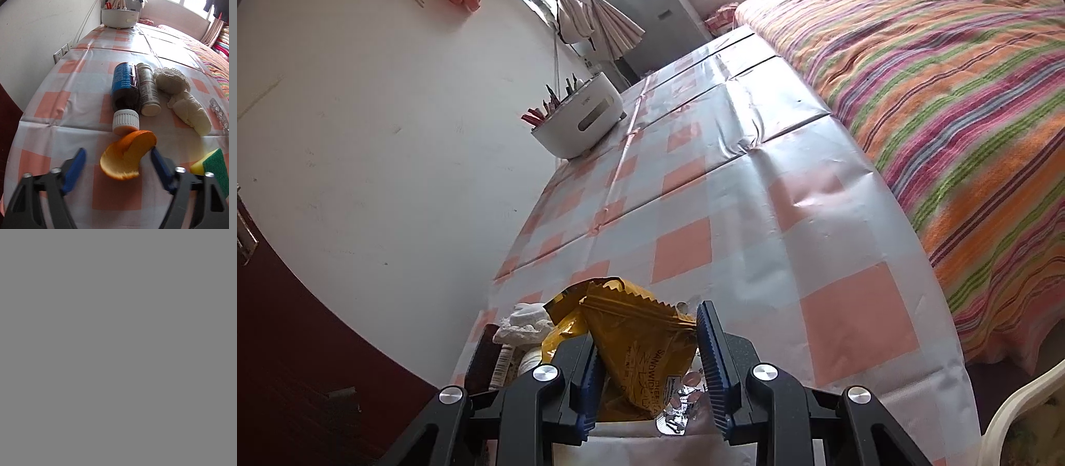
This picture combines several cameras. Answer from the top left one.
is the camera less than 8 cm away from the worktop located at x=86, y=104
Write 1 for yes and 0 for no.

0

is the camera less than 35 cm away from the slimmer white bottle located at x=148, y=91
Write 1 for yes and 0 for no.

1

is the camera less than 20 cm away from the orange peel located at x=129, y=156
Write 1 for yes and 0 for no.

1

is the camera less than 20 cm away from the dark bottle located at x=126, y=88
Write 1 for yes and 0 for no.

1

is the camera less than 38 cm away from the surface at x=208, y=89
Write 1 for yes and 0 for no.

1

is the camera less than 20 cm away from the surface at x=28, y=92
Write 1 for yes and 0 for no.

0

Camera-to-surface at x=78, y=57 range? Report lengths in centimetres.

24.5

farther from camera: the surface at x=194, y=110 than the surface at x=54, y=38? Write 1 for yes and 0 for no.

0

